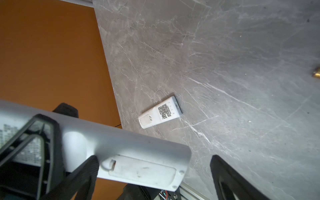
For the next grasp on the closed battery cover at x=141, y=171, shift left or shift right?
Left
